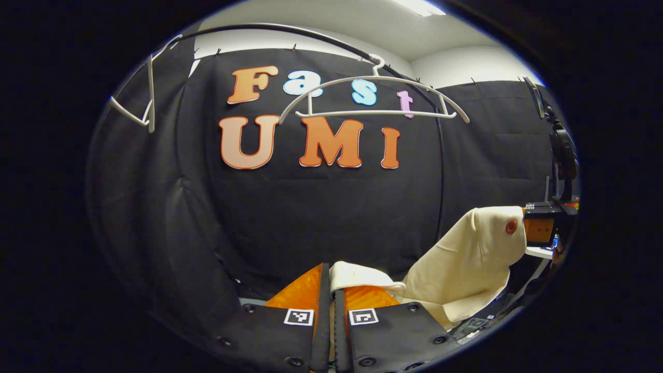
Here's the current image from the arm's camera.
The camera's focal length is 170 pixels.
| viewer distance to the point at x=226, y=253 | 0.773 m |
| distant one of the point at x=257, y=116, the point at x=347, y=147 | the point at x=347, y=147 |
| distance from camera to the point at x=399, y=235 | 1.032 m |
